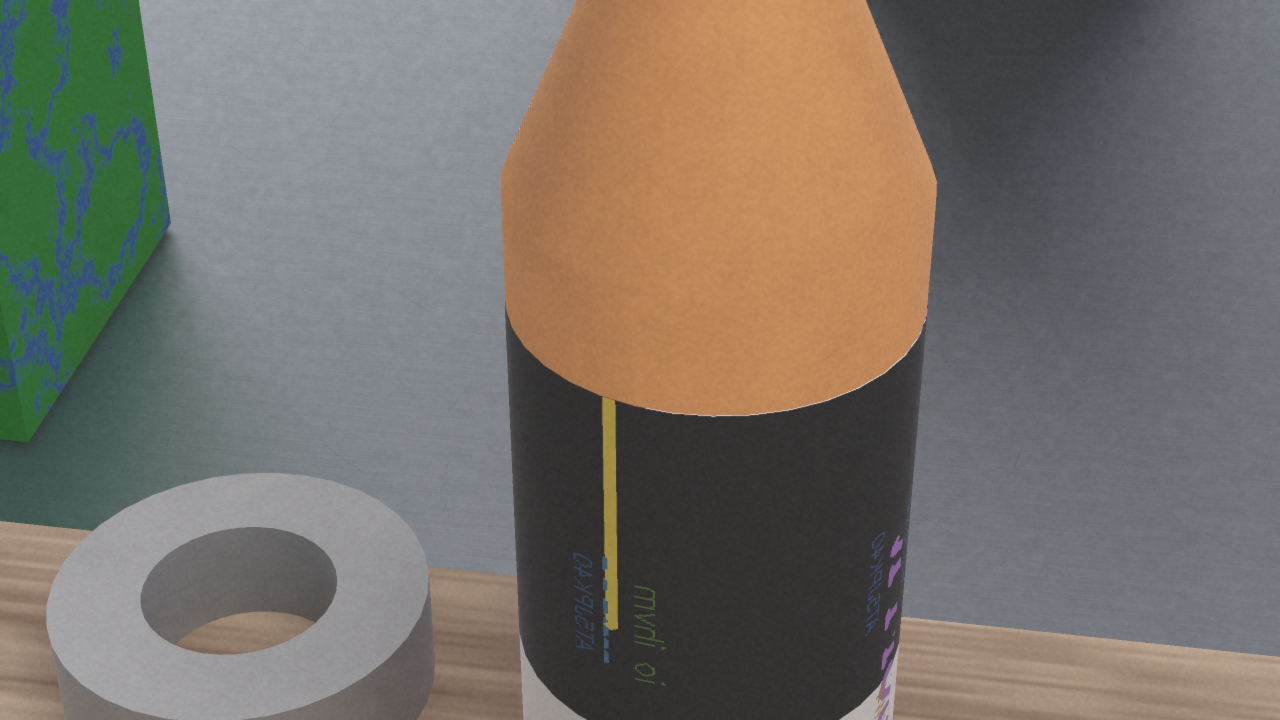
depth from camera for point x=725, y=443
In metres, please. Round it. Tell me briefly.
Roughly 0.3 metres from the viewpoint.
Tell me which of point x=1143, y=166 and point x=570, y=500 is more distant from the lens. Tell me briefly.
Point x=1143, y=166 is farther.
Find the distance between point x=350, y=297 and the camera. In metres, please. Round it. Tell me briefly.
Maybe 2.0 metres.
